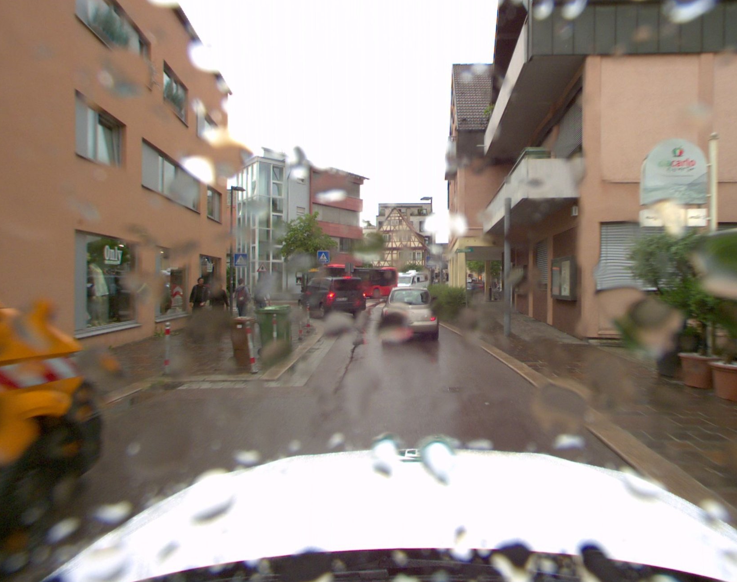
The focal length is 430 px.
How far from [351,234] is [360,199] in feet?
13.4

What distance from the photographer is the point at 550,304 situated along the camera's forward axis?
544 inches

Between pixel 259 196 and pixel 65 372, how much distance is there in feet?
128

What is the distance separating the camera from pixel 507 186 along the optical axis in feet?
39.5

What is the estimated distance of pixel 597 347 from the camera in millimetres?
10251

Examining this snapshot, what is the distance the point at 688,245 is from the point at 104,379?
7121 mm

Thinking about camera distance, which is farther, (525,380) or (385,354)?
(385,354)

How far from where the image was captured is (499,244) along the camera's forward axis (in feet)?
64.6

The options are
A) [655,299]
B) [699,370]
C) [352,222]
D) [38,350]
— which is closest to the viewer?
[38,350]

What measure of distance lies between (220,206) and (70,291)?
1847cm

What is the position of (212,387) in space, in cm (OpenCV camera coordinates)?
(-239, 148, 710)

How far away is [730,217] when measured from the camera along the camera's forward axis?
986 cm

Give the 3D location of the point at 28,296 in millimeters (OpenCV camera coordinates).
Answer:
(-1849, 27, 2588)

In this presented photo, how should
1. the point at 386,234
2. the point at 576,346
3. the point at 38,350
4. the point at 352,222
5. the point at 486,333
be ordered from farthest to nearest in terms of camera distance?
the point at 386,234, the point at 352,222, the point at 486,333, the point at 576,346, the point at 38,350

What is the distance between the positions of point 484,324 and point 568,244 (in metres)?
3.98

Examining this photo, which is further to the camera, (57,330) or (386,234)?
(386,234)

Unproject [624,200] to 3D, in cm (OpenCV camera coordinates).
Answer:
(645, -225, 1026)

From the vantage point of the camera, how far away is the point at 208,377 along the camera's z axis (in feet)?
24.8

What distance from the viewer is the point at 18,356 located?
2.66 metres

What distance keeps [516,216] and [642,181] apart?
729 centimetres

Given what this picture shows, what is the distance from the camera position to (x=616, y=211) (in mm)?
10306

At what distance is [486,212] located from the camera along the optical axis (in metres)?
18.4

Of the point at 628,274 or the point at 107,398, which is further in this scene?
the point at 628,274
